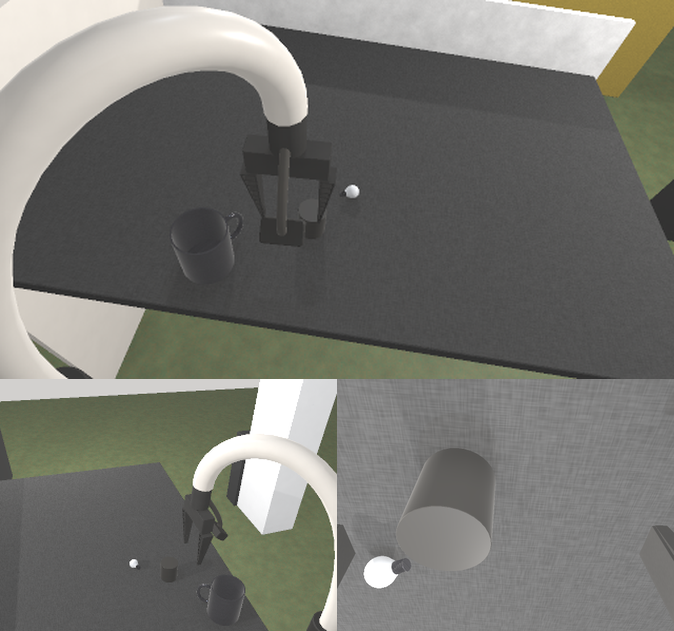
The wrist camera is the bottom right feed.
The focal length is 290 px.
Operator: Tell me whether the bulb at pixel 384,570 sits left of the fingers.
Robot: Yep.
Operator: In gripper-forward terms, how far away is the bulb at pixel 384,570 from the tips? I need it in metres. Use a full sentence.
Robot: Along the tool axis, the bulb at pixel 384,570 sits beyond the tool tip by 0.095 m.
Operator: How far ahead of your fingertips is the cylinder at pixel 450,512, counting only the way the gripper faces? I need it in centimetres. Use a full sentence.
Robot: Ignoring sideways offset, the cylinder at pixel 450,512 is ahead of the fingertips along the gripper's axis by 5.1 cm.
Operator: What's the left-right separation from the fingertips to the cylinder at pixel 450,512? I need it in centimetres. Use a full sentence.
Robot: In the left-right direction, the cylinder at pixel 450,512 is displaced from the claw by 2.5 cm left.
